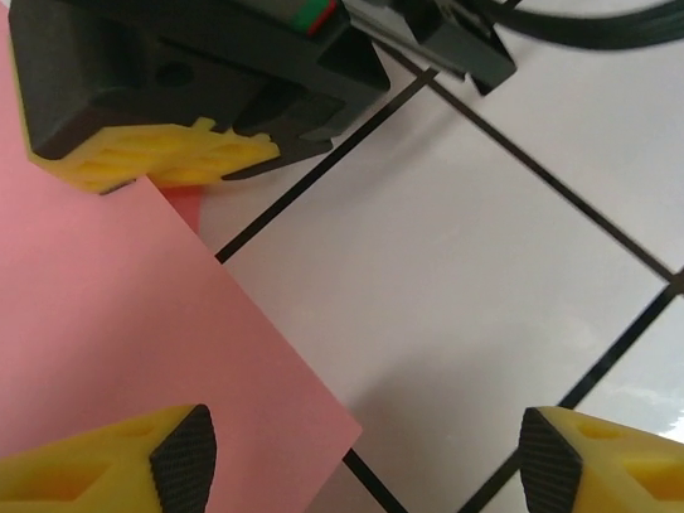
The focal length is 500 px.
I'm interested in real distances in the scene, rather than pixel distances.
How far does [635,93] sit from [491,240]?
0.070 meters

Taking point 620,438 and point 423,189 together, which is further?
point 423,189

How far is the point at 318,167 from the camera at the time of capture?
0.529 feet

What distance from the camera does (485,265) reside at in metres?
0.146

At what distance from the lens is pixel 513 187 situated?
152 mm

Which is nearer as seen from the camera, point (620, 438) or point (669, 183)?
point (620, 438)

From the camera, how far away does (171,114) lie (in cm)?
8.8

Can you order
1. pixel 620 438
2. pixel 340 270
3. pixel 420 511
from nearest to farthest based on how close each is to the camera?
1. pixel 620 438
2. pixel 420 511
3. pixel 340 270

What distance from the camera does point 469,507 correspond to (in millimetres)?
128

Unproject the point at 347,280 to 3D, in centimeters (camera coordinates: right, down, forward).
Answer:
(0.2, 0.7, 15.0)

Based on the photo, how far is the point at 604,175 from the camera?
0.490ft

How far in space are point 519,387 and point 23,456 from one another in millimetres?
113

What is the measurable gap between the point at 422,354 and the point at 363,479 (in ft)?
0.121

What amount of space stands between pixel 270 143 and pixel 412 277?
0.203 feet

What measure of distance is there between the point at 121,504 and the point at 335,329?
8.7 cm

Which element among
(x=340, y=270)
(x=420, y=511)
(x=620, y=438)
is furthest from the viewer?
(x=340, y=270)

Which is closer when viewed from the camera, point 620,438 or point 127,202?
point 620,438

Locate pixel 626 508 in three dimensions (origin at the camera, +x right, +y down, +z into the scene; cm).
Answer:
(3.4, 3.0, 5.8)

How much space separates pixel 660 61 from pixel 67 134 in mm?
174

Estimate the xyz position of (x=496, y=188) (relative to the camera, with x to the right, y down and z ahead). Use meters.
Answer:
(0.048, -0.021, 0.152)

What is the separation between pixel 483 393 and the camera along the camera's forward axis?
0.446ft

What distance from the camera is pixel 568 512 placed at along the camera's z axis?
0.241ft

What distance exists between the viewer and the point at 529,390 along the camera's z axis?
0.442ft
